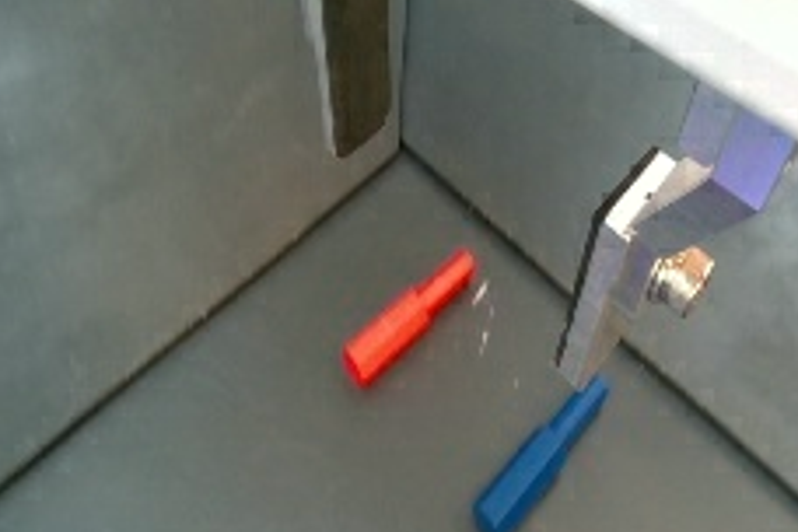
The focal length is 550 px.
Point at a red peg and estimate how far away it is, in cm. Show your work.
Location: (414, 323)
Edge pixels: (349, 372), (468, 254)
Apparent size = √((468 − 349)² + (372 − 254)²) = 168 px
True size ≈ 10.2 cm
Distance from the camera = focal length × true size ÷ apparent size = 550 × 10.2 ÷ 168 = 33.4 cm
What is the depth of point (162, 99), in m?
0.34
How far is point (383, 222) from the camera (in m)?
0.41
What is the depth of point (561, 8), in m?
0.37
